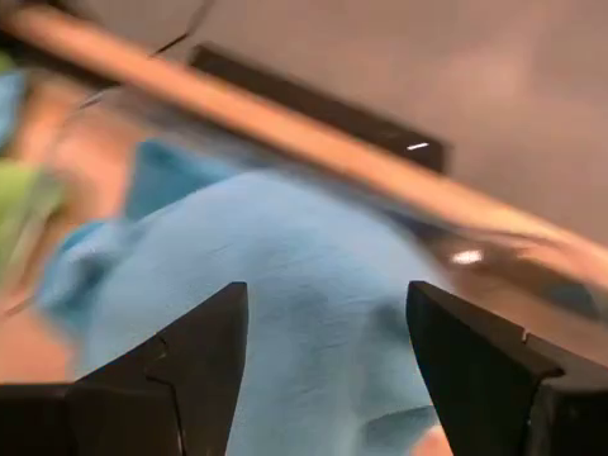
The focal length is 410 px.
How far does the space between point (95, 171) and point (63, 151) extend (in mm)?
30

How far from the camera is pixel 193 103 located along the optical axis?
11.18 inches

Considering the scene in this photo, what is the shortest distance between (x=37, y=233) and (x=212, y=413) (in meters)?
0.280

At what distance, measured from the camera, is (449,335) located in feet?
0.274

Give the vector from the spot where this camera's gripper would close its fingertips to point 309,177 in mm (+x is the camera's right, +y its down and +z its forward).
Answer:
(-4, -52, 164)

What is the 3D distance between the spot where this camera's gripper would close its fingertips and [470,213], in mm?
178

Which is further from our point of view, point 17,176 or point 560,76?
point 560,76

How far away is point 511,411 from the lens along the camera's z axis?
0.211ft

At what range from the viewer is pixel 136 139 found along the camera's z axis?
0.296 m

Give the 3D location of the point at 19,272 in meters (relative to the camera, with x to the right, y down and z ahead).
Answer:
(-0.206, 0.032, 0.289)

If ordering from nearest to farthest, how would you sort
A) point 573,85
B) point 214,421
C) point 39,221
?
point 214,421 < point 39,221 < point 573,85

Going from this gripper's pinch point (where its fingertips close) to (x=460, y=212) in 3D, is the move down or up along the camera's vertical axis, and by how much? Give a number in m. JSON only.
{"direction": "up", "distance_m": 0.028}

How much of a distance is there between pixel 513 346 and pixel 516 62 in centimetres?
113.5

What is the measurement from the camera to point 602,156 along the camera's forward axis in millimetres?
955

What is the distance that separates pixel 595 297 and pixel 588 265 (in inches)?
0.81

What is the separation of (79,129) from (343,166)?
0.650 feet

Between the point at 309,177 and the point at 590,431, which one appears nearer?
the point at 590,431

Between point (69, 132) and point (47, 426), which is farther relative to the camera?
point (69, 132)

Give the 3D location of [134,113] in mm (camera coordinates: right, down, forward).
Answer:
(-124, -84, 297)

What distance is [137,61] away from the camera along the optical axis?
11.39 inches

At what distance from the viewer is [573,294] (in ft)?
0.841

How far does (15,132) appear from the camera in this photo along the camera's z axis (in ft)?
0.945

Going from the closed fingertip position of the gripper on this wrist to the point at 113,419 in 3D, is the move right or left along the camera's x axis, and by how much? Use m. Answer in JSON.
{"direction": "left", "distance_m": 0.028}

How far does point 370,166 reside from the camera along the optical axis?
0.267 meters

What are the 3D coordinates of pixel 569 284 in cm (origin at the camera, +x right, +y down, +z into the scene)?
(16.4, 3.5, 25.5)

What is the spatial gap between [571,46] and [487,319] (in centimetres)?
119.7

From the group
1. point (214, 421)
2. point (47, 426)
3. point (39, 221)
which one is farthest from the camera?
point (39, 221)
